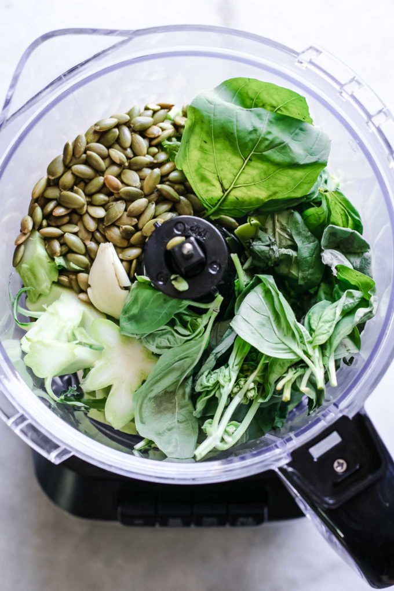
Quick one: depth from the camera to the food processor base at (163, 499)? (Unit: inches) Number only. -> 23.2
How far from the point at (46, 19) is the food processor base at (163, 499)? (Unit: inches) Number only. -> 13.4
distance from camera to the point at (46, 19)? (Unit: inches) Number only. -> 25.7
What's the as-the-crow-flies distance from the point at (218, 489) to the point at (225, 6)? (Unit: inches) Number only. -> 13.2
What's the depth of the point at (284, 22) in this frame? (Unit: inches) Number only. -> 25.7
